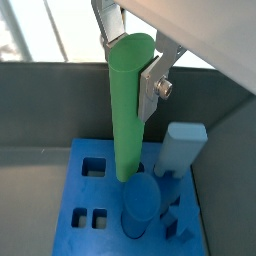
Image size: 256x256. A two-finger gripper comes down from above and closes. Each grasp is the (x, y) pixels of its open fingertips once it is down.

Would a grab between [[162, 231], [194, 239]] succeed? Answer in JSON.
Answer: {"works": true}

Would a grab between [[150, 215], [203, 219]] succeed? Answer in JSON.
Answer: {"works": false, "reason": "blocked"}

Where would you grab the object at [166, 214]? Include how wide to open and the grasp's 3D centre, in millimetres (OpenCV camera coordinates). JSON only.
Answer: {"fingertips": [[175, 197], [175, 247]], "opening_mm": 55, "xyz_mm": [77, 106, 236]}

